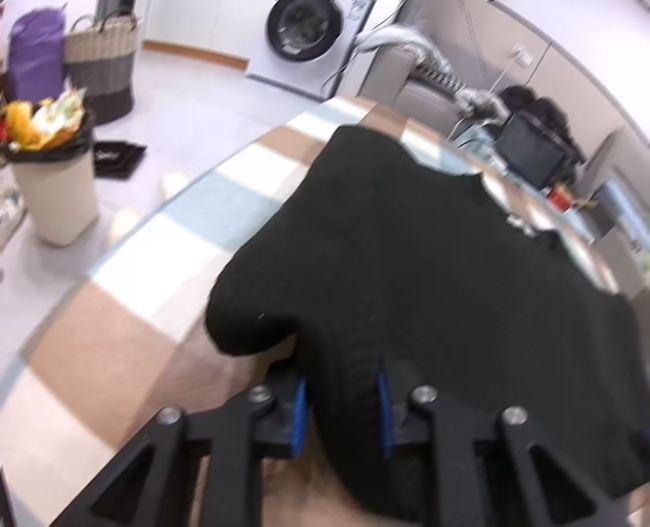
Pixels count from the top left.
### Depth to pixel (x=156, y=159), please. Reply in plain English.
The camera is 94.8cm from pixel (x=156, y=159).

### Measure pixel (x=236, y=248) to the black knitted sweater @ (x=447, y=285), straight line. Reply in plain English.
Best guess: 14.9cm.

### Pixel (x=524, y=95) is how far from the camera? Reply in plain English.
156.6cm from the camera.

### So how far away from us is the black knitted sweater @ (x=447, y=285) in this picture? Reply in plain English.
Approximately 20.6cm.

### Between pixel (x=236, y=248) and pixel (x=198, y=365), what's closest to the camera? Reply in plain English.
The nearer one is pixel (x=198, y=365).

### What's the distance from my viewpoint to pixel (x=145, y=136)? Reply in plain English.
About 102.5cm.

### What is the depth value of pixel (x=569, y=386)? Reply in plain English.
The depth is 18.5cm.

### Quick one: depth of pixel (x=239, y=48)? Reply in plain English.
169.6cm, roughly.

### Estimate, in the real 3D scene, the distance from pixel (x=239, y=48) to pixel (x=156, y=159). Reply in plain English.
The distance is about 138.0cm.

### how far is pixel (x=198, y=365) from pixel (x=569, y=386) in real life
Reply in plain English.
approx 29.0cm

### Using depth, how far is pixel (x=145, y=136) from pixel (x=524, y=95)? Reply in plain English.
approx 235.2cm

